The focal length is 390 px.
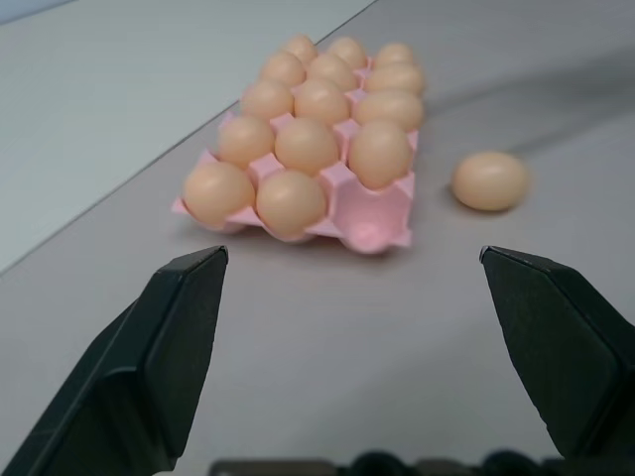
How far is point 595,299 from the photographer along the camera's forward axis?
0.231 ft

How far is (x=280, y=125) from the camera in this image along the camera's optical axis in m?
0.261

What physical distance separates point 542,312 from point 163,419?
2.92 inches

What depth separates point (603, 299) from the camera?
70mm

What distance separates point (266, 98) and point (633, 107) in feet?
1.006

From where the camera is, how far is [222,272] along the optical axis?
0.322 feet

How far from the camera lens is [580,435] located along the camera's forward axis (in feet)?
0.219

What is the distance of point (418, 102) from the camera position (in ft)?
0.872

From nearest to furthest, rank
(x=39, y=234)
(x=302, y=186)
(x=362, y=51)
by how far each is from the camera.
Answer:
(x=302, y=186) < (x=39, y=234) < (x=362, y=51)

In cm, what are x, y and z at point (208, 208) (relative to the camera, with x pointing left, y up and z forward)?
(5.9, 1.7, 21.3)

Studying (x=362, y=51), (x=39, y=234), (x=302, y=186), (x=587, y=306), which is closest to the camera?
(x=587, y=306)

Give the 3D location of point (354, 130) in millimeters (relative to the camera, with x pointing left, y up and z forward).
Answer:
(-25, 73, 259)

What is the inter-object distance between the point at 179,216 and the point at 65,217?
0.257 ft

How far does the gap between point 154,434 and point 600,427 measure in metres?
0.074

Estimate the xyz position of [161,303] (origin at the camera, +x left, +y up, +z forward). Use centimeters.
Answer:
(2.7, -1.1, 6.8)

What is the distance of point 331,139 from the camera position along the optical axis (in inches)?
9.60

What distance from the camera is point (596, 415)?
6.3 cm

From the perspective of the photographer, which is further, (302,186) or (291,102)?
(291,102)

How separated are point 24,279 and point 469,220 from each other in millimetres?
270

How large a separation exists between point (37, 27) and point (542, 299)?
690mm

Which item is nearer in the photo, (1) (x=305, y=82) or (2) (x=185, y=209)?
(2) (x=185, y=209)

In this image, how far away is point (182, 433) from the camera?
70 millimetres
